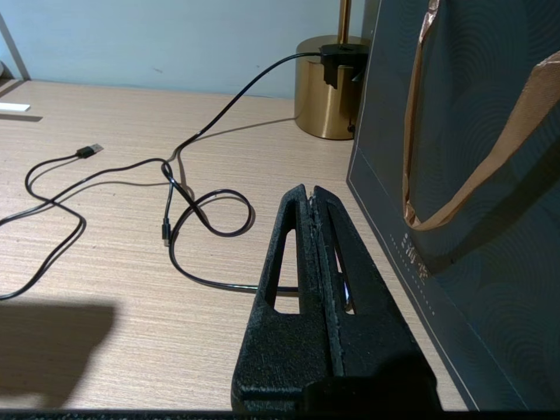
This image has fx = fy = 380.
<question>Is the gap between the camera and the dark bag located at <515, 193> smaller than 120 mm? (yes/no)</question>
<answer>no</answer>
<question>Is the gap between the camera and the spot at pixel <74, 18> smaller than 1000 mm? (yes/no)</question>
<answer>yes</answer>
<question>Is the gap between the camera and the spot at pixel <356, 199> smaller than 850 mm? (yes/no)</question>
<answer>yes</answer>
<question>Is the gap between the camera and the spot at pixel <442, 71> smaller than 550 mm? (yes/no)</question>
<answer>yes</answer>
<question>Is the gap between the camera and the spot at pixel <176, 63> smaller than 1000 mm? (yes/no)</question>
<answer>yes</answer>
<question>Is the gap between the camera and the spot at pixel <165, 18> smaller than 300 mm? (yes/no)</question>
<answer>no</answer>
